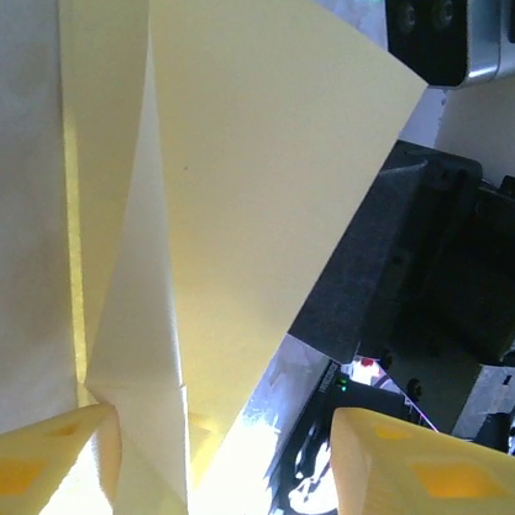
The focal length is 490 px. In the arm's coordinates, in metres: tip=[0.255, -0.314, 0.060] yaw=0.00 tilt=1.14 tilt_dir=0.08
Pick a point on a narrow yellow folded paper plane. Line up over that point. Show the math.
Narrow yellow folded paper plane: pixel (230, 175)
Going straight down, the gripper lands at: (101, 389)
Offset right in the image ≈ 0.020 m
Offset up in the image ≈ 0.045 m
Image right, in the arm's axes = (cos(yaw), sin(yaw)) = (cos(0.00), sin(0.00)) = (1.000, 0.000)
Image up, in the arm's axes = (-sin(yaw), cos(yaw)) = (0.000, 1.000)
Move = offset right * image right + offset up * image up = 0.020 * (1.000, 0.000) + 0.045 * (0.000, 1.000) = (0.020, 0.045) m
New position = tip + move = (0.255, -0.314) + (0.020, 0.045) = (0.275, -0.269) m
Length of the move = sqrt(0.020^2 + 0.045^2) = 0.049 m
Lined up before the move (within 0.02 m)? 0.049 >= 0.02, so no
